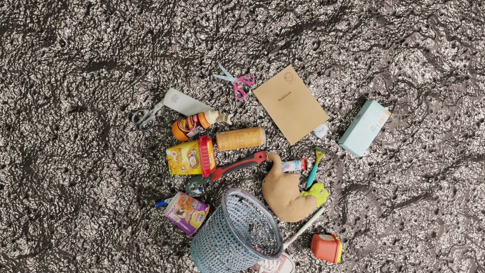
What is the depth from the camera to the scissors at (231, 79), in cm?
106.4
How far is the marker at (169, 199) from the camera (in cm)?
107.1
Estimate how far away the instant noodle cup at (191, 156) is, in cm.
102.4
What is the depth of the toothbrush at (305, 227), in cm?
112.5
